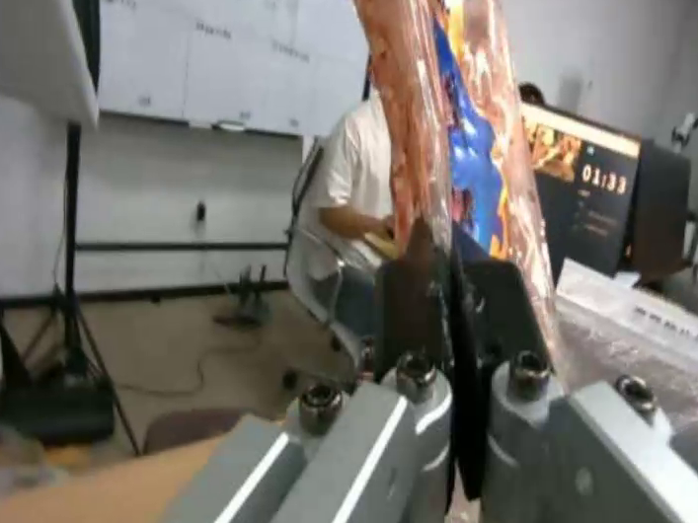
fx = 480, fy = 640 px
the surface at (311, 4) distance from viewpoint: 2.83 metres
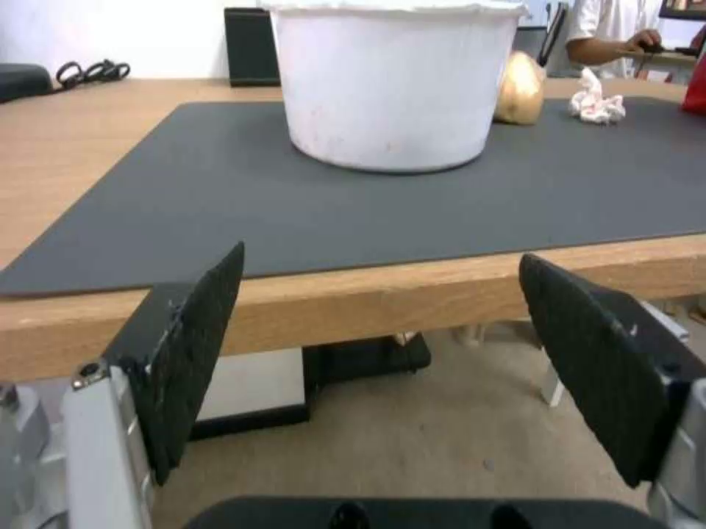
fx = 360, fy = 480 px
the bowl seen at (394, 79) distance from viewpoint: 0.26 metres
